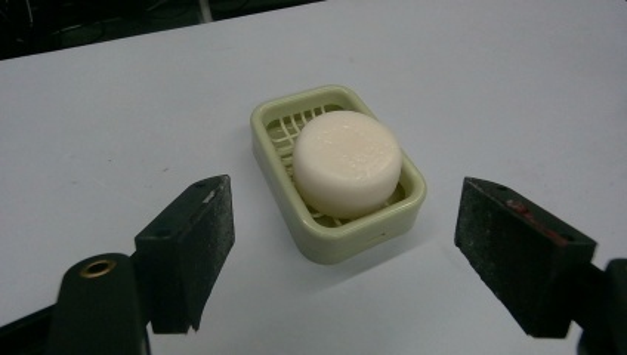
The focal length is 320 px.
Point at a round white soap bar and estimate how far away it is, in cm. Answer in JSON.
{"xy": [346, 150], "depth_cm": 18.7}
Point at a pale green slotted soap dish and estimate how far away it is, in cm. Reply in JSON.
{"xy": [331, 238], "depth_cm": 17.7}
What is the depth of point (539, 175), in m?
0.25
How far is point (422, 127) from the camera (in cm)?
27.4
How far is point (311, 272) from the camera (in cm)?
19.6
